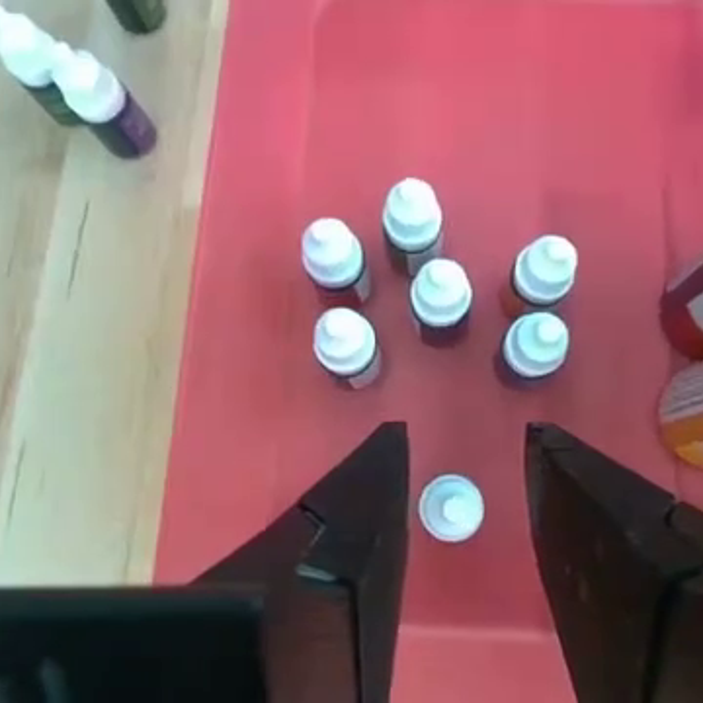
Q1. Looking through the gripper camera, what's the vertical distance between the gripper's aim line and the red tray seen at x=618, y=118?
A1. Should be 0.054 m up.

Q2. Tell me the distance from the viewpoint to the red tray seen at x=618, y=118.
A2. The red tray seen at x=618, y=118 sits about 0.239 m away.

Q3. What side-to-side motion aligns the claw with the red tray seen at x=618, y=118?
A3. It's 0.064 m to the right.

